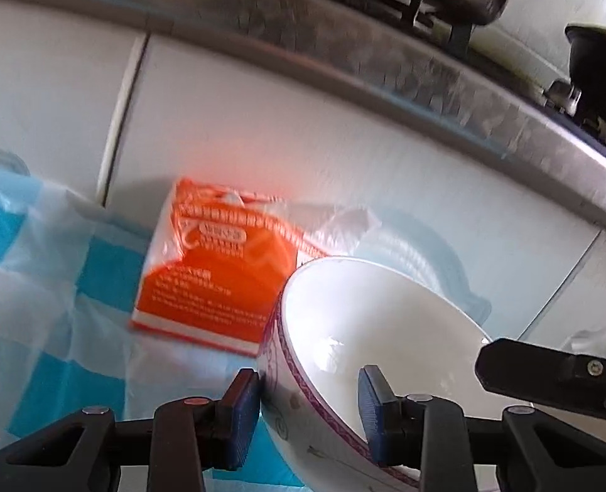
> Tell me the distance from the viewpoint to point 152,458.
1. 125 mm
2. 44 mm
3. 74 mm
3
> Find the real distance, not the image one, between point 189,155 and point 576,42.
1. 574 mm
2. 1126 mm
1
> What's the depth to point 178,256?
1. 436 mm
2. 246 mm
2
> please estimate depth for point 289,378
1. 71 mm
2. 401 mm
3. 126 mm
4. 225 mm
3
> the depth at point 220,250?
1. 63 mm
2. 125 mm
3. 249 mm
3
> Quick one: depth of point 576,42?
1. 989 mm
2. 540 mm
2
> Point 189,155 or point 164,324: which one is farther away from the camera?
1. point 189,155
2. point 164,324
1
